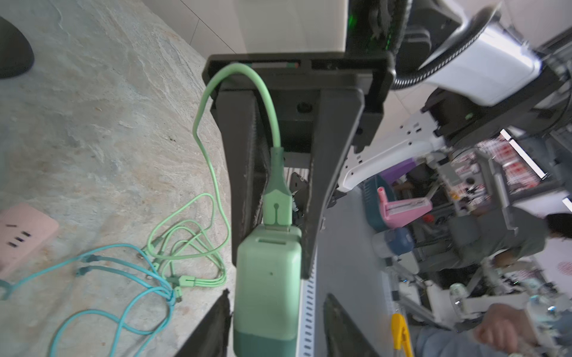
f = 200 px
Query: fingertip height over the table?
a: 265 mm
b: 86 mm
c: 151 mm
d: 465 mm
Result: a
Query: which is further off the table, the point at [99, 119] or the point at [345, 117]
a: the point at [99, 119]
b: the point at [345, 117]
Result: b
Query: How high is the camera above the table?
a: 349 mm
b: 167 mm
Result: a
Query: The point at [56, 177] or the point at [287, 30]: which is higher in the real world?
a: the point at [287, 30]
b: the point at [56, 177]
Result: a
